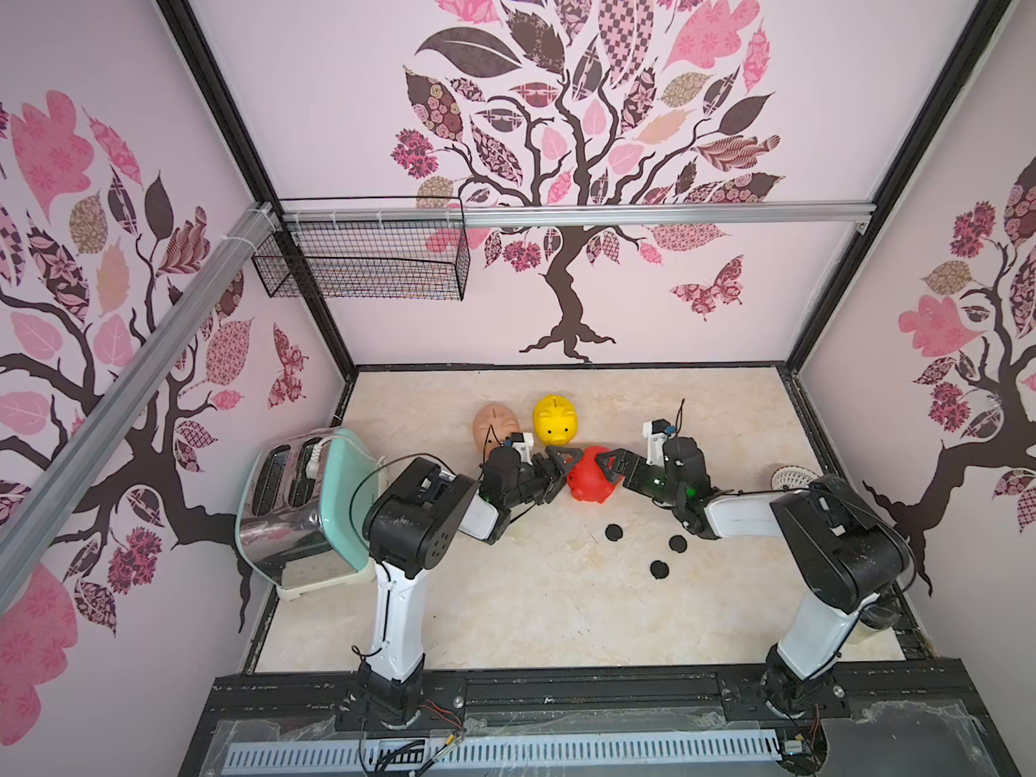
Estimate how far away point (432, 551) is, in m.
0.556
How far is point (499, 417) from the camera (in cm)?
100.5
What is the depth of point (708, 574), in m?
0.893
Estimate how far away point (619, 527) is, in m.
0.946
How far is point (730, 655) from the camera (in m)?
0.805
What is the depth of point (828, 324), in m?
1.140
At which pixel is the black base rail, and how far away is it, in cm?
(681, 700), 76.4 cm
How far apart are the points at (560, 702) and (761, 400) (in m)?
0.820
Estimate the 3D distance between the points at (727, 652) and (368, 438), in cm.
86.0
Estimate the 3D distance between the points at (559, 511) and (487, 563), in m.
0.176
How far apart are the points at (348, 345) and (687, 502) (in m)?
0.923
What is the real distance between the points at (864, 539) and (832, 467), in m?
0.654
